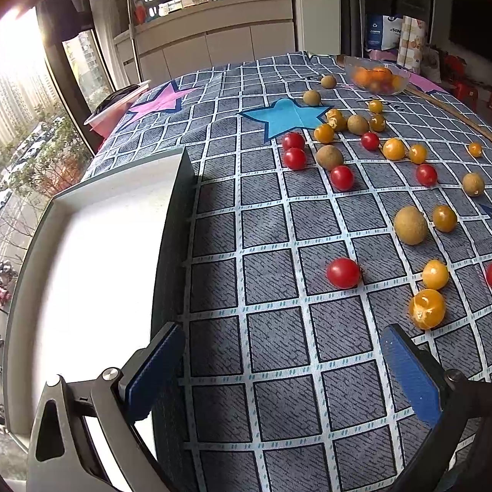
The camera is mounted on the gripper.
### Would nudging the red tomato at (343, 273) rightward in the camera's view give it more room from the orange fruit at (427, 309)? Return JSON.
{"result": "no"}

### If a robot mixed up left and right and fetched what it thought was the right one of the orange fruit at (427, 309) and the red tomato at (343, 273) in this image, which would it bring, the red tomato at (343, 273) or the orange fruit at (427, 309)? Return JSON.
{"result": "the red tomato"}

